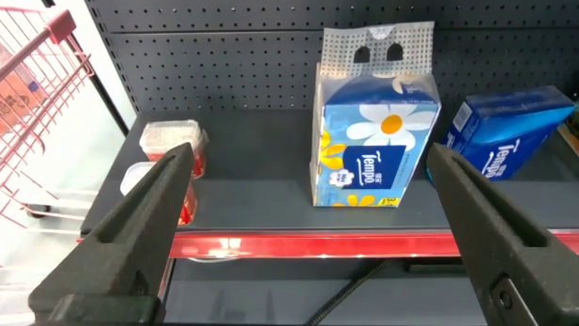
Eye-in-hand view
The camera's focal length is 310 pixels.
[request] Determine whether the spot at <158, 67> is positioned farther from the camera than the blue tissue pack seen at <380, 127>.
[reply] Yes
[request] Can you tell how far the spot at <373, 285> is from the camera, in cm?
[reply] The camera is 79.8 centimetres from the spot at <373, 285>.
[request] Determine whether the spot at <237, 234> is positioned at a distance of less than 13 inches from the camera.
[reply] No
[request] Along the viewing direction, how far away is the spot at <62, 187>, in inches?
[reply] It's roughly 42.5 inches from the lens.
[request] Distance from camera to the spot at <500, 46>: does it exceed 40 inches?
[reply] No
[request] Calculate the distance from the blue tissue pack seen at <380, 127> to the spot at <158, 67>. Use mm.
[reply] Roughly 444 millimetres in a straight line.
